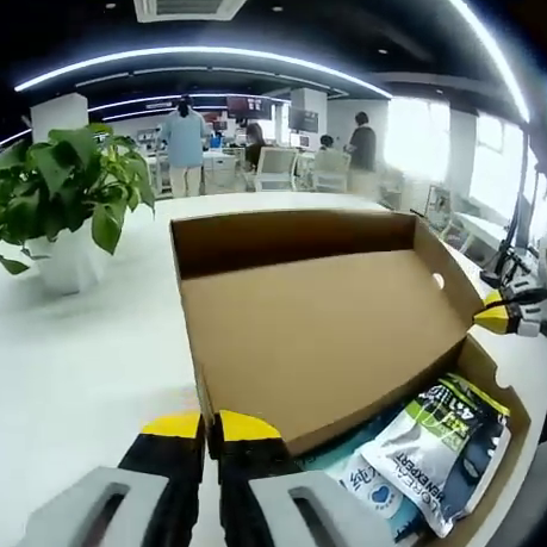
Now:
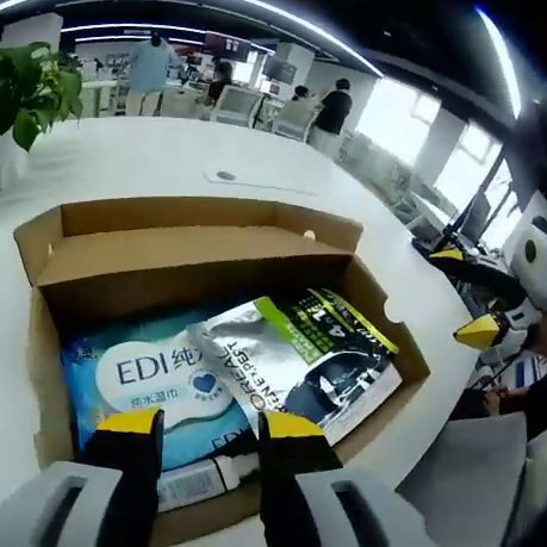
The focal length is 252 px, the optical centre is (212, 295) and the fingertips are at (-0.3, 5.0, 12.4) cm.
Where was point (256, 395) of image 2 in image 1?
[424, 492]
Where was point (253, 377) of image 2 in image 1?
[419, 478]
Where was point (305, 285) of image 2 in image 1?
[436, 376]
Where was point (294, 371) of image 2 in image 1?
[447, 462]
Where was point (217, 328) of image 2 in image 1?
[385, 444]
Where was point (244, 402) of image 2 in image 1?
[415, 498]
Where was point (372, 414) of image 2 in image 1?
[495, 474]
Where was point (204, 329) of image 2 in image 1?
[374, 448]
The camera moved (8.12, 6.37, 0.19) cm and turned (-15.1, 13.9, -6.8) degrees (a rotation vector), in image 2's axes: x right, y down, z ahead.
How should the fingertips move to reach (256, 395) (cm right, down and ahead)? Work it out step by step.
In image 1: (424, 492)
Lens distortion: too large to triangulate
Depth ≈ 15.2 cm
Right of the camera ≈ 2.9 cm
Down from the camera ≈ 6.5 cm
Offset = (right, down, depth) - fingertips = (2.9, 6.5, 15.2) - (-0.3, 5.0, 12.4) = (3.2, 1.5, 2.8) cm
Would the fingertips close on that exact spot? no
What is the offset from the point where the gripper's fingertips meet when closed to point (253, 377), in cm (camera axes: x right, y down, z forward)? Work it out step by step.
In image 1: (419, 478)
Lens distortion: too large to triangulate
Depth ≈ 16.3 cm
Right of the camera ≈ 2.8 cm
Down from the camera ≈ 5.5 cm
Offset = (right, down, depth) - fingertips = (2.8, 5.5, 16.3) - (-0.3, 5.0, 12.4) = (3.1, 0.5, 3.9) cm
Would the fingertips close on that exact spot? no
